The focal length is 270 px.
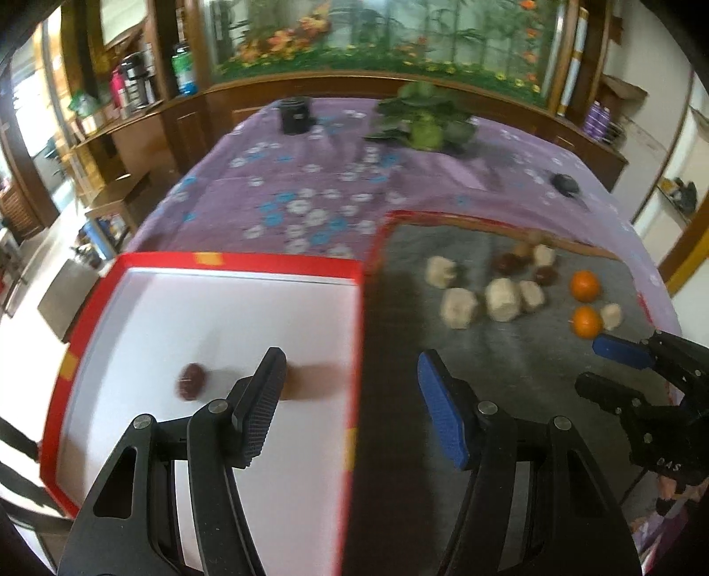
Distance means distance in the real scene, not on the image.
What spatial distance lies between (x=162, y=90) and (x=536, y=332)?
5.635ft

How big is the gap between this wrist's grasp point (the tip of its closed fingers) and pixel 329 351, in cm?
6.1

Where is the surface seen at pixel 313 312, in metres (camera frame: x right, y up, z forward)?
(-0.029, -0.017, 0.209)

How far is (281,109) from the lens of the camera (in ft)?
1.282

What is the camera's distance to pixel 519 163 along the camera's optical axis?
1.341 ft

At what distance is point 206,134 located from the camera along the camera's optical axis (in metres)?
1.127

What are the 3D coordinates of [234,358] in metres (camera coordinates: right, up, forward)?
(-0.085, -0.050, 0.182)

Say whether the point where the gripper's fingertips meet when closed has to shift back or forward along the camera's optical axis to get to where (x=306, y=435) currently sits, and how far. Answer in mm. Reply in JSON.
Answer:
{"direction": "forward", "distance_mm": 22}

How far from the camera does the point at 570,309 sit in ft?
0.709

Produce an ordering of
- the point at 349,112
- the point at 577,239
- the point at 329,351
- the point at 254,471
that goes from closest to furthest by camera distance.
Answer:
the point at 254,471
the point at 329,351
the point at 577,239
the point at 349,112

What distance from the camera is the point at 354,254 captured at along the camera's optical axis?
255 millimetres

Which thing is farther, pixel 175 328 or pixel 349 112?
pixel 349 112

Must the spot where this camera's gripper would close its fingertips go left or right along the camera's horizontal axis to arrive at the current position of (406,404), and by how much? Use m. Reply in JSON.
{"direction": "right", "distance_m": 0.037}

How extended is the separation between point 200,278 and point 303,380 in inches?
5.51

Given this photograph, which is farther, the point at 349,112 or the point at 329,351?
the point at 349,112

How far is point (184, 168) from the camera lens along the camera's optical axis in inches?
46.10

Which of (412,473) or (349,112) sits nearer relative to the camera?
(412,473)

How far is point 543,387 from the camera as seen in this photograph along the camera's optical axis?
171 millimetres

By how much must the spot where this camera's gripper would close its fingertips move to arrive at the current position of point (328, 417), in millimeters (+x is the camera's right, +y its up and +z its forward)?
(-14, -46, 30)

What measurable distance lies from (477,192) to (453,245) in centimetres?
10.2

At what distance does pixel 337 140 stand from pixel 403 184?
166 millimetres

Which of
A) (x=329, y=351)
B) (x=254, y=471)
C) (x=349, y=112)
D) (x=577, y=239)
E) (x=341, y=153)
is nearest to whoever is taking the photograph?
(x=254, y=471)

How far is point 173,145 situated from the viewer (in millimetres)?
1032

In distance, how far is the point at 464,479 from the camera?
5.29 inches

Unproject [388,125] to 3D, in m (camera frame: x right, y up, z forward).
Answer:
(0.054, 0.236, 0.340)

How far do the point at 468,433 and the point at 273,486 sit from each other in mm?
129

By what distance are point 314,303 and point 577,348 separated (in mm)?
250
